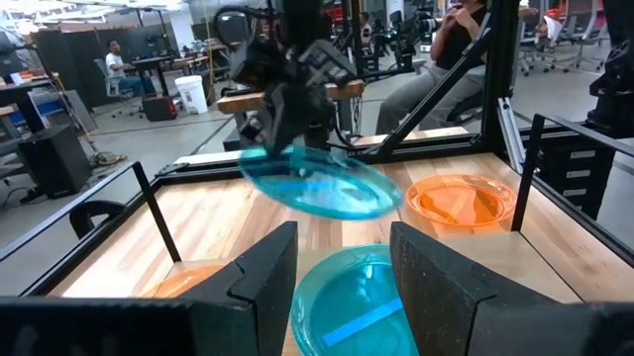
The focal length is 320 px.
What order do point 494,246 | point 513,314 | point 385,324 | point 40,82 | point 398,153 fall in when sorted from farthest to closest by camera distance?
point 40,82
point 398,153
point 494,246
point 385,324
point 513,314

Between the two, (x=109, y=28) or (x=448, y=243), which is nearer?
(x=448, y=243)

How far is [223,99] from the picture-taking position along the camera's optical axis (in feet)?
5.67

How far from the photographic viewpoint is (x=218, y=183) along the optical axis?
2.334 ft

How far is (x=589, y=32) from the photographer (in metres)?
4.46

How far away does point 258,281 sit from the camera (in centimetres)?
6.5

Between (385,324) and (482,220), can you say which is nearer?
(385,324)

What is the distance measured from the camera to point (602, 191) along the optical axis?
0.68 m

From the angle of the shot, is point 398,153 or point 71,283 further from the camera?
point 398,153

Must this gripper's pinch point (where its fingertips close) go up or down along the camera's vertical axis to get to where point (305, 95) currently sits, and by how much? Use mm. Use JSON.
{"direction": "up", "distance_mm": 118}

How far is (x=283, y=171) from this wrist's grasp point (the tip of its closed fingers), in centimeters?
23.1

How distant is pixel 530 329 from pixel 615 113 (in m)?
0.84

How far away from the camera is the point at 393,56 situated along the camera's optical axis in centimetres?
188.6

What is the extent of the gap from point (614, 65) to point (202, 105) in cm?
491.2

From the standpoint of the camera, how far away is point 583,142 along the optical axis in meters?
0.64

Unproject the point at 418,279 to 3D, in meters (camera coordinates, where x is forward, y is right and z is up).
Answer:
(0.082, 0.025, -0.025)

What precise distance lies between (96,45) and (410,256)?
5.50 metres

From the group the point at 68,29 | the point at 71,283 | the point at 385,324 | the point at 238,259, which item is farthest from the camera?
the point at 68,29

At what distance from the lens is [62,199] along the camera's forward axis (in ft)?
9.42

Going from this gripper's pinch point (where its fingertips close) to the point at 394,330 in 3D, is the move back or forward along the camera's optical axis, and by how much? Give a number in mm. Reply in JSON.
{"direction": "forward", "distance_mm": 156}

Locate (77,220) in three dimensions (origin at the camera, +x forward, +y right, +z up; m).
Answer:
(0.596, -0.454, -0.073)

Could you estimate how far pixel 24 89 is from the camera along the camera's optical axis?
333.6cm

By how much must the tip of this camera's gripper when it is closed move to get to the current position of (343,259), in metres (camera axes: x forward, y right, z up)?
(0.226, 0.015, -0.063)

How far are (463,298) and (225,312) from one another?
4.6 centimetres

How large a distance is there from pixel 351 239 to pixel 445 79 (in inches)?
14.82

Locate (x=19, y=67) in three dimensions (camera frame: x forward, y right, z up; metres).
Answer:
(3.463, -3.267, 1.241)

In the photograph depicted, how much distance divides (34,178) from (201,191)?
313.0 cm
